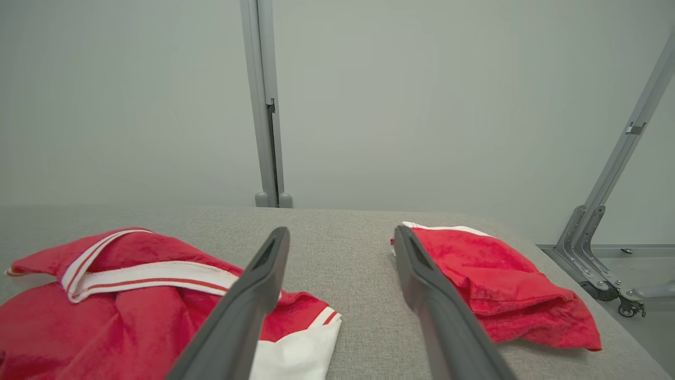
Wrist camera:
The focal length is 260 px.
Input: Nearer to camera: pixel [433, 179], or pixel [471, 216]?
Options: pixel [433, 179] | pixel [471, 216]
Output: pixel [471, 216]
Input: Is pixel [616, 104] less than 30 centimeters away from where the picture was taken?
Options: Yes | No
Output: No
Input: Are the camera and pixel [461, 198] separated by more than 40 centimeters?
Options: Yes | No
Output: Yes
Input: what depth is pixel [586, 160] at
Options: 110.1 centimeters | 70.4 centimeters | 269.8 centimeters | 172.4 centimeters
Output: 70.4 centimeters
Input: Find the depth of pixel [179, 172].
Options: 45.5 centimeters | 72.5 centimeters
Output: 72.5 centimeters
